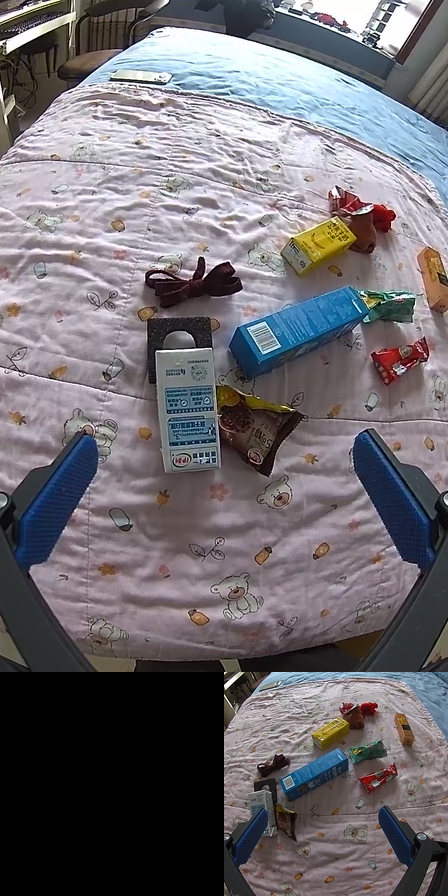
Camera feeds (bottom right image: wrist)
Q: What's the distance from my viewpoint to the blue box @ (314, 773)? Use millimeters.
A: 328 mm
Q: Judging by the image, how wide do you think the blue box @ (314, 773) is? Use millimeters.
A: 63 mm
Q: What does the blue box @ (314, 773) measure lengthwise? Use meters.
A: 0.176 m
